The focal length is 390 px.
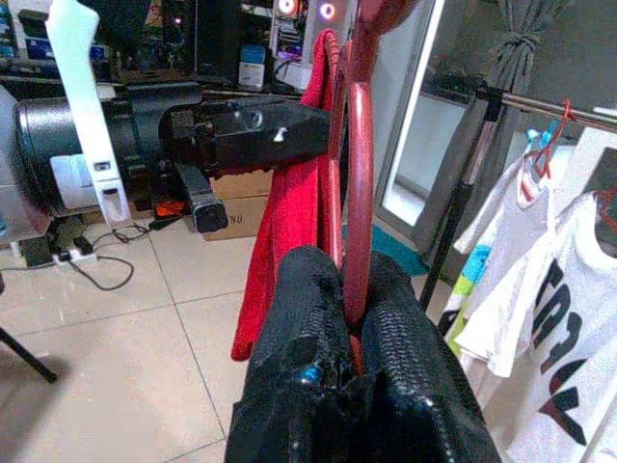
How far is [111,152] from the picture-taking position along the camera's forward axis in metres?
0.141

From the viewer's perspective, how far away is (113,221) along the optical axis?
15.3 cm

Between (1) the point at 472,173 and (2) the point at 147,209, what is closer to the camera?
(2) the point at 147,209

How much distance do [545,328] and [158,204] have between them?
67.2 centimetres

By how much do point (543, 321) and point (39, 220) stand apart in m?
0.716

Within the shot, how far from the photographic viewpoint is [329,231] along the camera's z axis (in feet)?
0.433

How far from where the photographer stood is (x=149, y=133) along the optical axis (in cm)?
14.8

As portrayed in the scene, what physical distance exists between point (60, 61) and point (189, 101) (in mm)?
44

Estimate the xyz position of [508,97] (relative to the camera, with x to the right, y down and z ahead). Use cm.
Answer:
(34.6, -22.3, 66.8)

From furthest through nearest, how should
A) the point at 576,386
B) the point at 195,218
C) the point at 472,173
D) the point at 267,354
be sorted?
the point at 472,173 > the point at 576,386 > the point at 195,218 > the point at 267,354

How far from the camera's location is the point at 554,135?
24.00 inches

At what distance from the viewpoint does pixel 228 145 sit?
0.516 ft

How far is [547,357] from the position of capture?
1.949 ft

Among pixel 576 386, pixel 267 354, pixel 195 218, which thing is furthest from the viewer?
pixel 576 386

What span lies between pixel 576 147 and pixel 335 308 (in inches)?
45.40

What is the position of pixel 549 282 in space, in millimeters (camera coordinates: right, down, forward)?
(411, 94, 660)

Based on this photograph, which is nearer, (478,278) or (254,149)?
(254,149)

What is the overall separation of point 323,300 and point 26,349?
52.85 inches

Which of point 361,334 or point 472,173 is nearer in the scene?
point 361,334

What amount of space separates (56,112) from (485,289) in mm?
704

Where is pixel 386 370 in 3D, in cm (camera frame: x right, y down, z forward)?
(1.2, 2.2, 6.0)

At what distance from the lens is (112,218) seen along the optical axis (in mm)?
152

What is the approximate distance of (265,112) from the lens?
0.162 m
